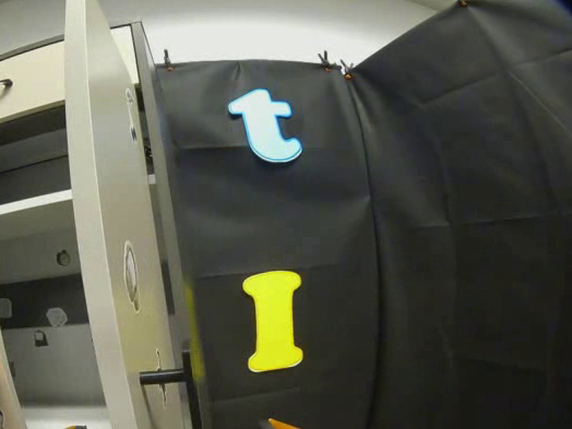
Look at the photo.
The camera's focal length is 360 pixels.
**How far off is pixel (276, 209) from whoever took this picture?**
92.3 centimeters

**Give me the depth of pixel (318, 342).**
90.0 centimeters

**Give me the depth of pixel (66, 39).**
16.8 centimeters

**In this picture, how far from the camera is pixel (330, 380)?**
89.7 centimeters

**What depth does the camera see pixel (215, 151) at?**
90.2 centimeters

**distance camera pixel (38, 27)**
88.9 centimeters

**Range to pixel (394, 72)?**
96.7 centimeters

